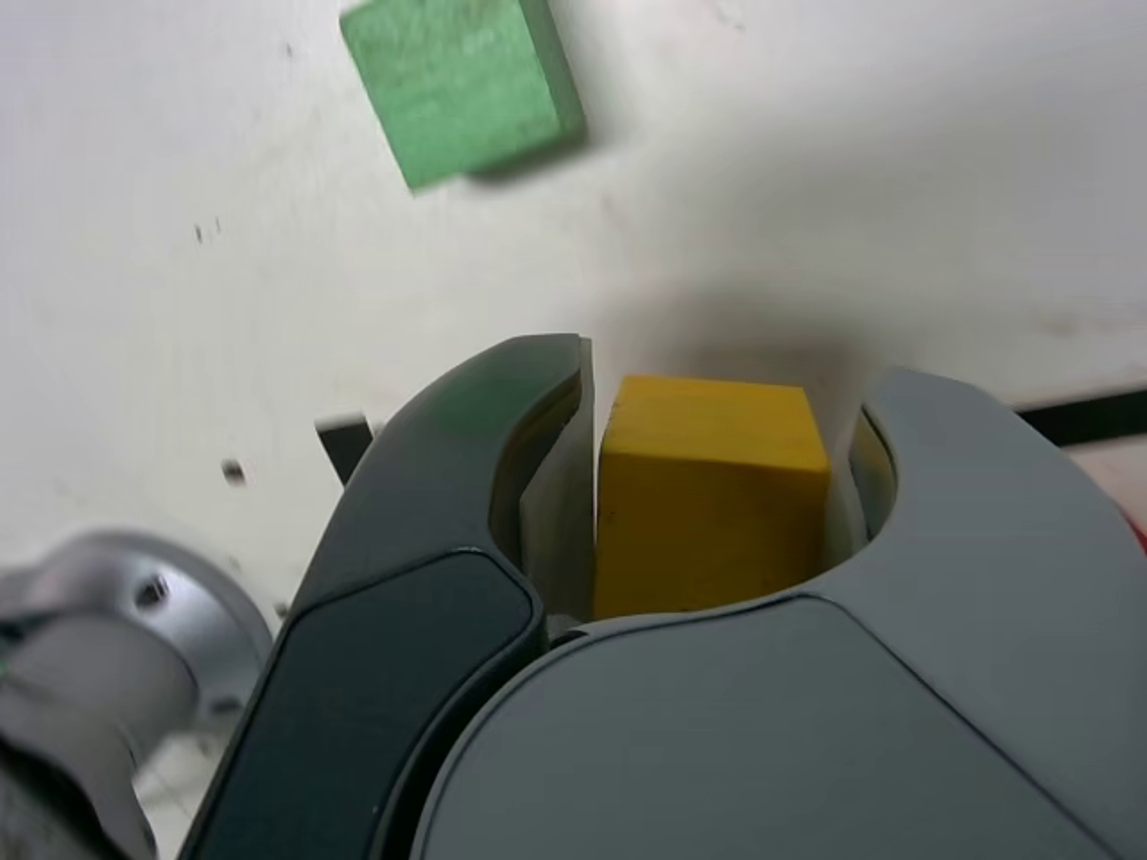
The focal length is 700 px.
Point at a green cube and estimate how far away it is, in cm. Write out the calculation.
Pixel: (468, 81)
Endpoints: (374, 103), (559, 42)
Apparent span = √((559 − 374)² + (103 − 42)²) = 195 px
Physical span ≈ 4.6 cm
Depth = focal length × physical span / apparent span = 700 × 4.6 / 195 = 16.5 cm
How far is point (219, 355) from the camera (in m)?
0.230
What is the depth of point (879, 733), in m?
0.053
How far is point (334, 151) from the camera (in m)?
0.193
